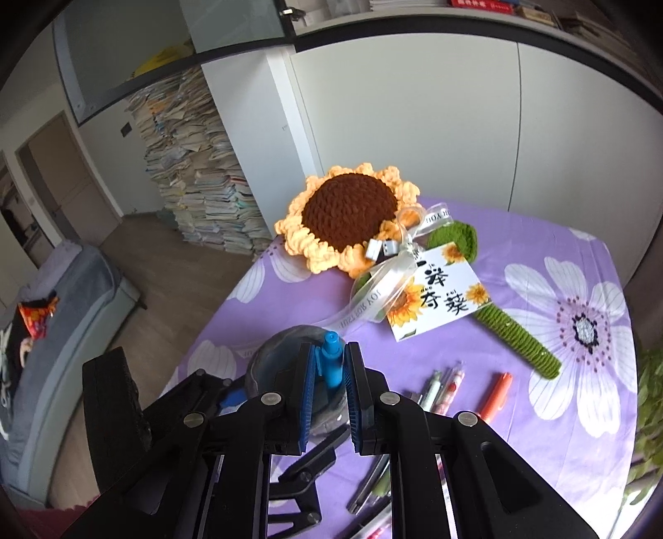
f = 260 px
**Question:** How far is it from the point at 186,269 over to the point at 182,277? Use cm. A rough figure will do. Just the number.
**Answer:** 6

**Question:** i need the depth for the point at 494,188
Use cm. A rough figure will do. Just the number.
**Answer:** 49

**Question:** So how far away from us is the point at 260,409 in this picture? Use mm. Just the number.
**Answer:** 70

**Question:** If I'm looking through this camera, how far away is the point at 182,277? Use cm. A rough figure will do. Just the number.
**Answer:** 128

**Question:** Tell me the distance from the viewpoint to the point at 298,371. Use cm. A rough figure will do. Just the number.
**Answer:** 9

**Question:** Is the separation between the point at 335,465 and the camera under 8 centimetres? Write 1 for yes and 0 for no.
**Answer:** 0

